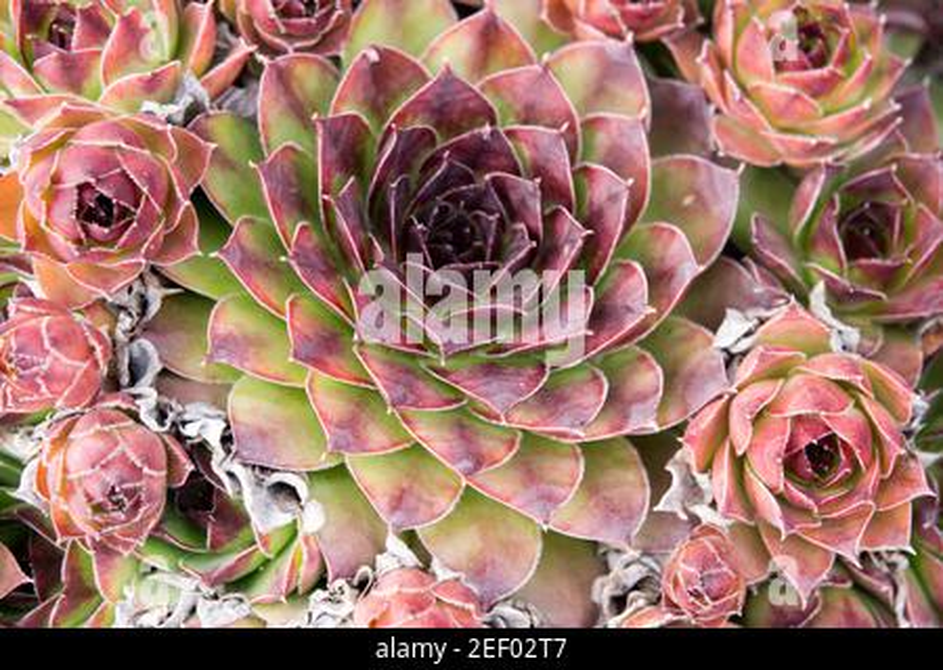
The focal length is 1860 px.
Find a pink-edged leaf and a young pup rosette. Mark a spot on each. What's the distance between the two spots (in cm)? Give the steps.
Pink-edged leaf: at (462, 438), depth: about 27.1 cm
Young pup rosette: at (809, 451), depth: about 27.6 cm
Difference across the image: about 5.2 cm
Depth difference = 27.6 - 27.1 = 0.5 cm
Total distance = sqrt(difference across the image^2 + depth difference^2) = sqrt(5.2^2 + 0.5^2) = 5.2 cm
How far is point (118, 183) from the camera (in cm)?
26.2
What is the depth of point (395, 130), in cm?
27.1
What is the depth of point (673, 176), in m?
0.29
